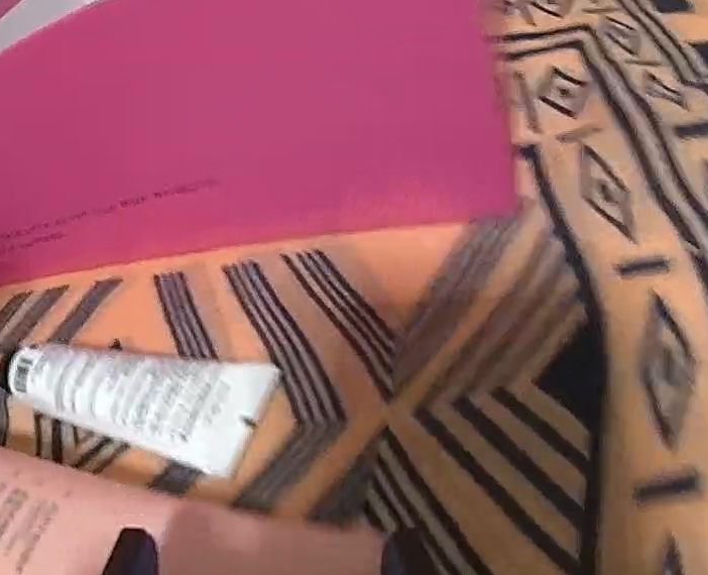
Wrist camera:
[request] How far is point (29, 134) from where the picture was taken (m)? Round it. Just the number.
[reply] 0.20
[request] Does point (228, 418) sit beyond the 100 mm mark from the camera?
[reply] yes
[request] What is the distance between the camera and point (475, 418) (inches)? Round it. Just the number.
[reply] 6
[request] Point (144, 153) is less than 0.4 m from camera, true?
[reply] yes
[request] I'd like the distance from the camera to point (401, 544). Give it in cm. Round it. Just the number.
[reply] 10
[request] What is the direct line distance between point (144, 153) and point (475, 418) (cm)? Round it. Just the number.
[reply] 14
